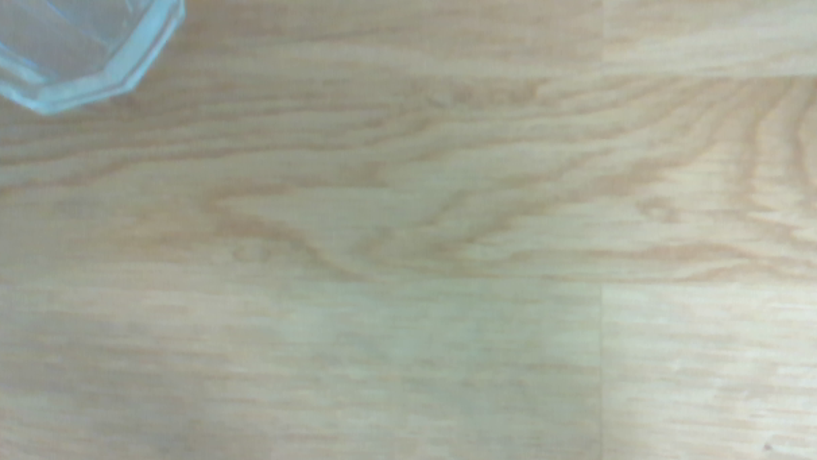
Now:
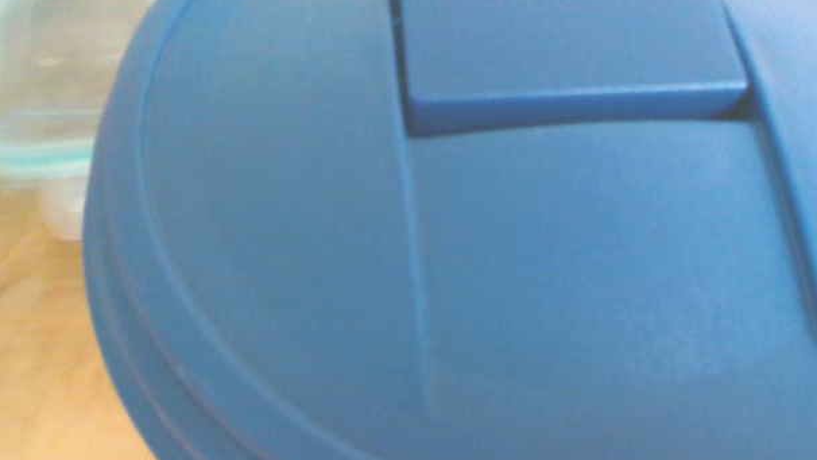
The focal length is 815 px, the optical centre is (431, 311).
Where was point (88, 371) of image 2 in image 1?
out of view
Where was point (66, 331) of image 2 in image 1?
out of view
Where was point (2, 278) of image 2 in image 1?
out of view
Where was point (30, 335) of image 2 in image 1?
out of view
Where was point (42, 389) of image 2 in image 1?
out of view
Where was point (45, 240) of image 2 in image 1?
out of view
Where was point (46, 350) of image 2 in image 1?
out of view
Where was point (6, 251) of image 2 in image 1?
out of view
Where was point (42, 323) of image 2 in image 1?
out of view
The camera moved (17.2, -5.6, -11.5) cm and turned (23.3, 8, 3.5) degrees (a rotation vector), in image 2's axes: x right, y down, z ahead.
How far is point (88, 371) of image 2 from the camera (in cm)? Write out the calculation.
Match in image 1: out of view, so can't triangulate
Depth ≈ 35.4 cm
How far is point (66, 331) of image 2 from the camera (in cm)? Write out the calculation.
Match in image 1: out of view, so can't triangulate
Depth ≈ 36.1 cm
